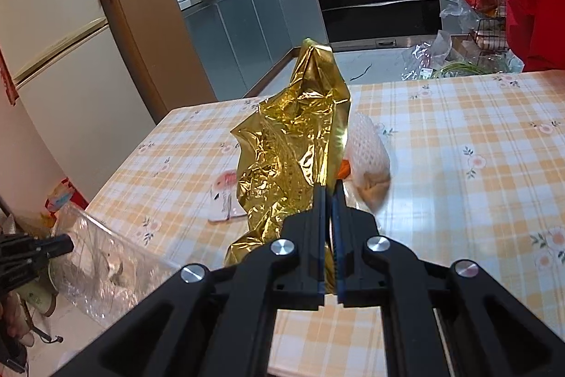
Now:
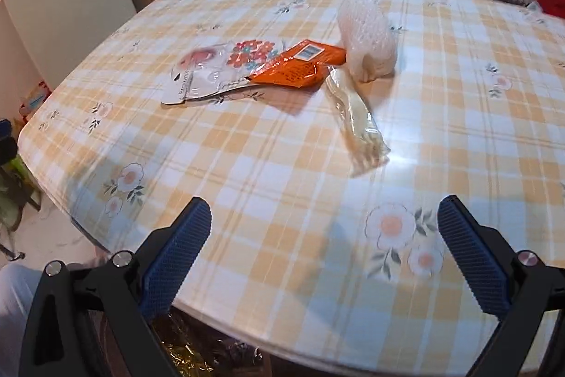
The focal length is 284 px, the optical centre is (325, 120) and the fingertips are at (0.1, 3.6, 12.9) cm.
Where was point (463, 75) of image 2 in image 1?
[445, 165]
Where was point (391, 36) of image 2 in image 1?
[383, 149]
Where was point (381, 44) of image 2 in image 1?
[375, 163]
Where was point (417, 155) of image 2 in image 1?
[412, 241]
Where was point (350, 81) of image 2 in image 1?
[357, 191]
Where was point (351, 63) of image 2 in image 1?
[355, 179]
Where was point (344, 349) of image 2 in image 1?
[376, 375]
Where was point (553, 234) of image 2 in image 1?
[523, 276]
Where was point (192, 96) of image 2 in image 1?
[234, 214]
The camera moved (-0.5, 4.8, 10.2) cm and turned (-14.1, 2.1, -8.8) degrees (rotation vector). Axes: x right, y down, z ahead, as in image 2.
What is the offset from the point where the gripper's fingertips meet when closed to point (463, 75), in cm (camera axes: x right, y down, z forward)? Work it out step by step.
In image 1: (445, 165)
Lens distortion: too large to triangulate
Depth by eye ≈ 31.0 cm
Right of the camera ≈ 16.6 cm
Down from the camera ≈ -5.4 cm
From the fingertips = (right, down, depth) - fingertips = (16.6, -5.4, 31.0) - (0.1, 3.6, 12.9) = (16.5, -9.0, 18.1) cm
If I closed now, would that point be between the fingertips? no
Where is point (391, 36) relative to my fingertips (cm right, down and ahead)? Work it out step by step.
In image 1: (383, 149)
Lens distortion: too large to triangulate
Depth by eye ≈ 29.2 cm
Right of the camera ≈ 7.1 cm
Down from the camera ≈ -9.2 cm
From the fingertips = (right, down, depth) - fingertips = (7.1, -9.2, 29.2) - (0.1, 3.6, 12.9) = (7.0, -12.8, 16.3) cm
If I closed now, would that point be between the fingertips? no
